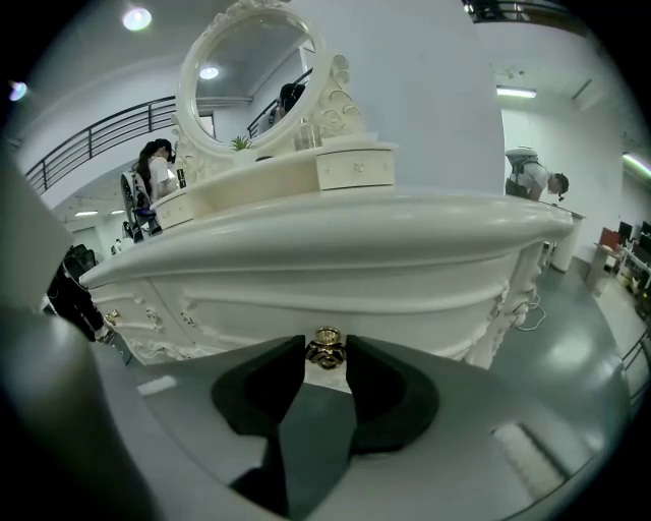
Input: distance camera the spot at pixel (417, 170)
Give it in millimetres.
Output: 400
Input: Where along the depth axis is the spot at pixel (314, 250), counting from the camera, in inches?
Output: 3.2
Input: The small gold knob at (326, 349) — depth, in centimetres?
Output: 9.4
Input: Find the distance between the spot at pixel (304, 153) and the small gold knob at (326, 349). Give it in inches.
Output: 13.5
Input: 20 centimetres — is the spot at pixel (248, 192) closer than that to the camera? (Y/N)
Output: N.
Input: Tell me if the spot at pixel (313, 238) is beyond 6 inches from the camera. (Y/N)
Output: N.
